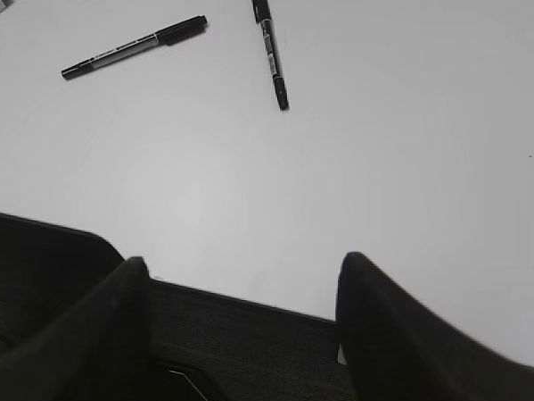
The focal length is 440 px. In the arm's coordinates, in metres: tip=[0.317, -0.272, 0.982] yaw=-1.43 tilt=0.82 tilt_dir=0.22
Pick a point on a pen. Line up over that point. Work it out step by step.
Pen: at (188, 29)
Where the gripper would land: (277, 365)
Gap right in the image ≈ -0.062 m
Gap up in the image ≈ 0.269 m
Image right, in the arm's axes = (cos(yaw), sin(yaw)) = (cos(-1.43), sin(-1.43)) = (0.140, -0.990)
Image up, in the arm's axes = (-sin(yaw), cos(yaw)) = (0.990, 0.140)
Move = gap right · image right + gap up · image up = -0.062 · (0.140, -0.990) + 0.269 · (0.990, 0.140) = (0.258, 0.099) m
New position = tip + move = (0.317, -0.272) + (0.258, 0.099) = (0.575, -0.173) m
Length of the move = √(0.258² + 0.099²) = 0.276 m
Lined up before the move (within 0.02 m)? 0.276 ≥ 0.02, so no
